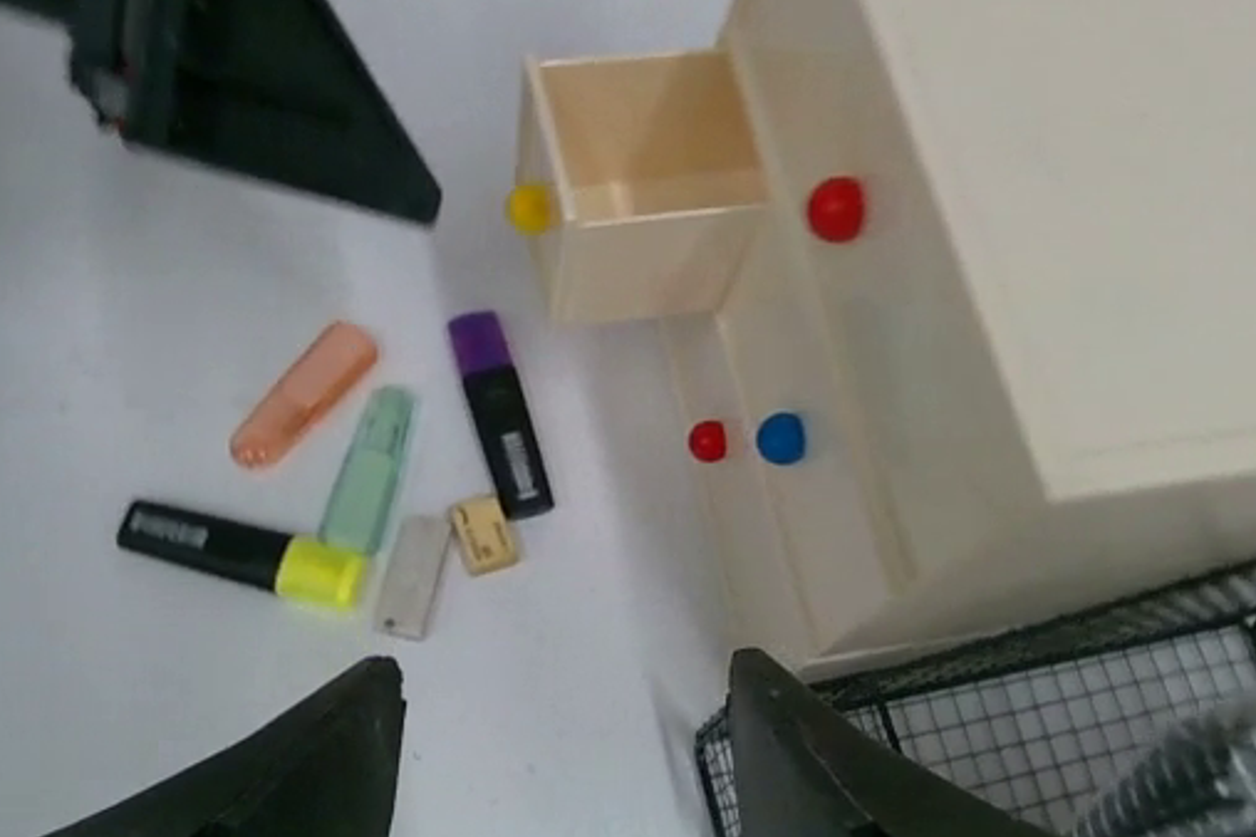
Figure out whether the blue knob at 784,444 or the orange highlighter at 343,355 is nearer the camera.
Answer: blue knob
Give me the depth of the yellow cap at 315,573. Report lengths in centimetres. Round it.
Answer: 42
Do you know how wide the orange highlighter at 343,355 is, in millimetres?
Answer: 27
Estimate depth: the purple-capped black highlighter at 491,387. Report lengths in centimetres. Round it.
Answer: 46
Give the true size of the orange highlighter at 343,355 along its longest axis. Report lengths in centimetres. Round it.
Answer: 8
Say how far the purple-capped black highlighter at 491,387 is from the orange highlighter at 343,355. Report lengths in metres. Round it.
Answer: 0.07
